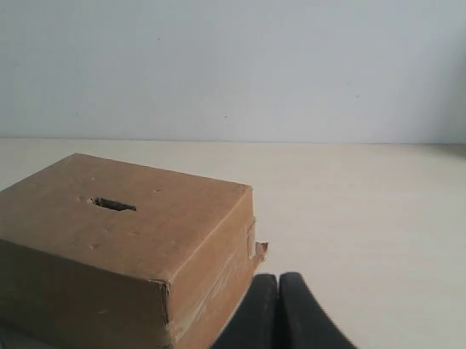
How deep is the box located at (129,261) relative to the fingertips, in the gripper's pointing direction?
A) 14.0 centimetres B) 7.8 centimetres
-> A
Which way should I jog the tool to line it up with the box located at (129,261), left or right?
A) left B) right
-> A
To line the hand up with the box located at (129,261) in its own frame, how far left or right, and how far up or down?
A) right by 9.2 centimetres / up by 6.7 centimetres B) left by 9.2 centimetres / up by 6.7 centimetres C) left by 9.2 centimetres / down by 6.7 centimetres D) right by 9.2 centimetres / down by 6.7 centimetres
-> C
